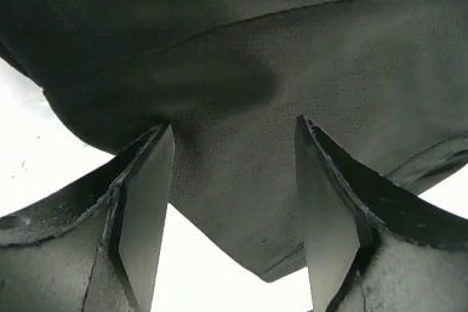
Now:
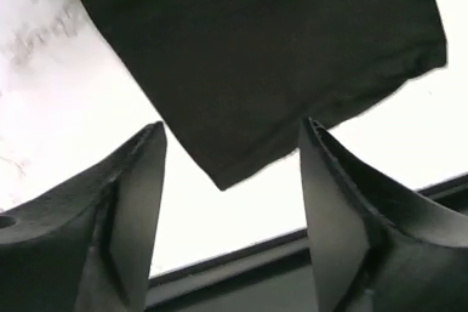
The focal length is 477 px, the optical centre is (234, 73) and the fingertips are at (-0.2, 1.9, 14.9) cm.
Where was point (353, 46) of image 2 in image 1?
[421, 134]
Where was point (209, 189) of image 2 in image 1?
[253, 284]
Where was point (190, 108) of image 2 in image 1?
[236, 219]
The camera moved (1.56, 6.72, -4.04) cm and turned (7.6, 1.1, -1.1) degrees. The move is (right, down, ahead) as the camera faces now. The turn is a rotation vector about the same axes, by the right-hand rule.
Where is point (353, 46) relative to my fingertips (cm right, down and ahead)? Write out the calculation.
Match in image 1: (421, 134)
Lens distortion: small
Without the rotation = (421, 134) rotated by (-7.6, -1.1, 1.1) degrees = (413, 203)
Shift in y = 203 - 46 = 157 px
Pixels from centre = 203 - 73 = 130 px
Depth = (focal length · move down - pixels from centre · move ahead) / shift = (477 · 6.72 - 130 · (-4.04)) / 157 = (3205.44 - (-525.2)) / 157 = 3730.64 / 157 = 23.8 cm
Right of the camera = (x - centre x) · depth / focal length = (353 - 234) · 23.8 / 477 = 5.9 cm
Down from the camera = (y - centre y) · depth / focal length = (46 - 73) · 23.8 / 477 = -1.3 cm
From the fingertips = (right, down, depth) - fingertips = (5.9, -1.3, 23.8) - (-0.2, 1.9, 14.9) = (6.1, -3.2, 8.9) cm
Would the fingertips close on that exact spot? no
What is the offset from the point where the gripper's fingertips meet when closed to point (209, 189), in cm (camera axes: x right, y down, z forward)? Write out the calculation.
Match in image 1: (253, 284)
Lens distortion: small
Without the rotation = (253, 284) rotated by (-7.6, -1.1, 1.1) degrees = (240, 365)
Shift in y = 365 - 189 = 176 px
Pixels from centre = 365 - 73 = 292 px
Depth = (focal length · move down - pixels from centre · move ahead) / shift = (477 · 6.72 - 292 · (-4.04)) / 176 = (3205.44 - (-1179.68)) / 176 = 4385.12 / 176 = 24.9 cm
Right of the camera = (x - centre x) · depth / focal length = (209 - 234) · 24.9 / 477 = -1.3 cm
Down from the camera = (y - centre y) · depth / focal length = (189 - 73) · 24.9 / 477 = 6.1 cm
From the fingertips = (right, down, depth) - fingertips = (-1.3, 6.1, 24.9) - (-0.2, 1.9, 14.9) = (-1.1, 4.2, 10.0) cm
Would the fingertips close on that exact spot? no
